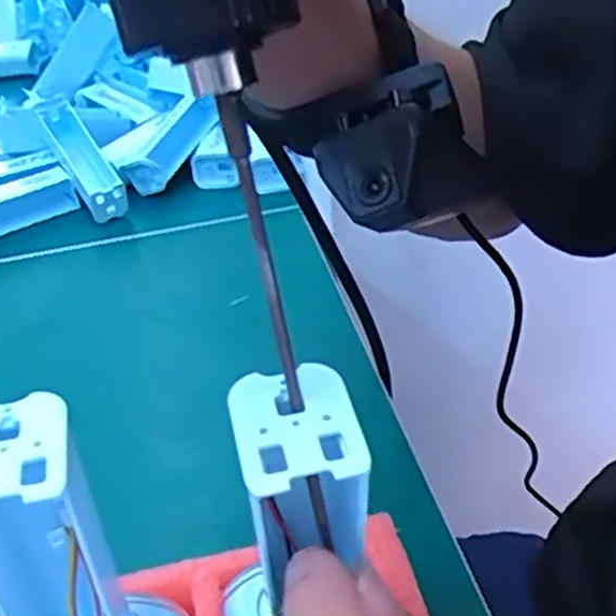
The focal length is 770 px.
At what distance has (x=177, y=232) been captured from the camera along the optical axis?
0.562 m

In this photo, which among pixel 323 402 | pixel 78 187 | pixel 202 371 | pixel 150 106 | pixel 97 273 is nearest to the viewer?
pixel 323 402

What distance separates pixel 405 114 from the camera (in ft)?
0.678

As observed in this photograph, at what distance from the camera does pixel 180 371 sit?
43.2 centimetres

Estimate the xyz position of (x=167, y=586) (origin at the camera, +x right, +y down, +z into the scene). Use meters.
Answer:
(-0.050, 0.099, 0.270)

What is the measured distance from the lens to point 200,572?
27.3cm

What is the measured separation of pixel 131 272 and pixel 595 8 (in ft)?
1.133

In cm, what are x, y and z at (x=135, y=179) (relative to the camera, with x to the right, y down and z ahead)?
(-13.2, -9.8, 60.2)

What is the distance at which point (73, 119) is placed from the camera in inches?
24.66

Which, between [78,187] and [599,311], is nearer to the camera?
[78,187]

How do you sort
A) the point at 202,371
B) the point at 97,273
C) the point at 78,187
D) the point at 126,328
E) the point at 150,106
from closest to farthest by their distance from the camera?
the point at 202,371, the point at 126,328, the point at 97,273, the point at 78,187, the point at 150,106

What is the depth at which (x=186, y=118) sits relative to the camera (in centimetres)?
61.1

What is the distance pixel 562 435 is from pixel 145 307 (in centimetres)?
47.9

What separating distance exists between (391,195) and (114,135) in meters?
0.490

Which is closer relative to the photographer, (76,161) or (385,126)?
(385,126)

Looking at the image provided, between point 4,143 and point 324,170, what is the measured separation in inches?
19.67

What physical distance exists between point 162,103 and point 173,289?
0.791 ft

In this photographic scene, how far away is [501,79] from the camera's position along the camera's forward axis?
12.02 inches

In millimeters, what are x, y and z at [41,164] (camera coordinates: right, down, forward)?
(-207, -111, 613)

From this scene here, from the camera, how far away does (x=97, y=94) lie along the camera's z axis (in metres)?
0.725

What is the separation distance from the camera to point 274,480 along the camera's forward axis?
0.152 meters

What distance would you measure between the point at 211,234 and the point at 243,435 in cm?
41.0

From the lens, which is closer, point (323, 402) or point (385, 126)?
point (323, 402)
